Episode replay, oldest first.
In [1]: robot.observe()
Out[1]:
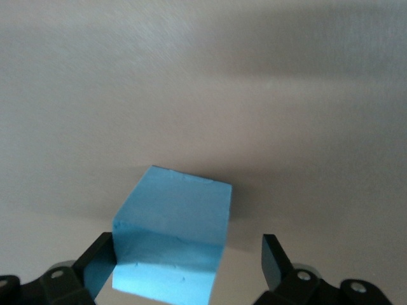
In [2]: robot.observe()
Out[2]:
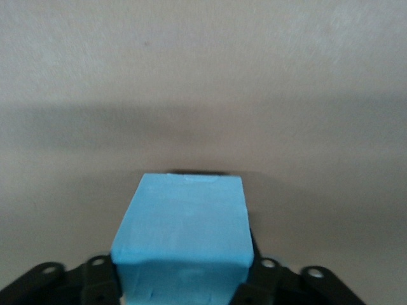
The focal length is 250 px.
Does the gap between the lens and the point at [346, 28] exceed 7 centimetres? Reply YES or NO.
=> YES
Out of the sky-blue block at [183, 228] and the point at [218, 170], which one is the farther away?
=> point at [218, 170]
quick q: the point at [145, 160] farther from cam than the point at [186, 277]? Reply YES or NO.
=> YES
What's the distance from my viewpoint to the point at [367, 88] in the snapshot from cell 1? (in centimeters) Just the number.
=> 12.8
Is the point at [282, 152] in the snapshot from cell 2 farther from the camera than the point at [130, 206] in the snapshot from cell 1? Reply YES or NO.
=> YES
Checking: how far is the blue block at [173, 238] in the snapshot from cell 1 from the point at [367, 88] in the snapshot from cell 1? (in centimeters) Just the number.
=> 12.7
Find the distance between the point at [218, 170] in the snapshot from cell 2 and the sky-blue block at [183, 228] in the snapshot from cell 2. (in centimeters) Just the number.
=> 6.3
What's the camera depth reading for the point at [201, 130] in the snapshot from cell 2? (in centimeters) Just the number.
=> 17.1
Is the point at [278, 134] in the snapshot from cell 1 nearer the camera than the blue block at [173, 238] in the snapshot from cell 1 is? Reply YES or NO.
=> NO
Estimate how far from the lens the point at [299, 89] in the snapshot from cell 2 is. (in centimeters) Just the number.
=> 16.0
